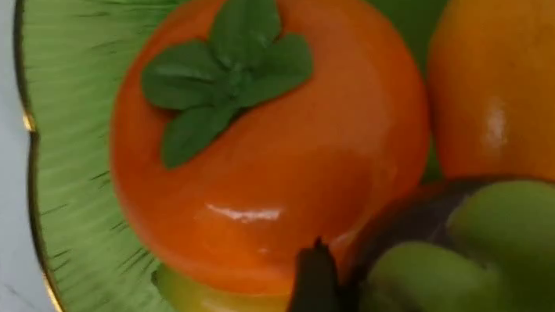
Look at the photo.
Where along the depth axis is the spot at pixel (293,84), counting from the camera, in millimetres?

157 mm

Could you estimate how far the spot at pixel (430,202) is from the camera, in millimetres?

100 mm

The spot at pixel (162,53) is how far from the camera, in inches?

6.9 in

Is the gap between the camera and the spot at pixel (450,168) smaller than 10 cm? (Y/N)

N

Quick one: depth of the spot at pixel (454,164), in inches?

6.7 in

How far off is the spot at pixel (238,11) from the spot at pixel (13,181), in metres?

0.130 m

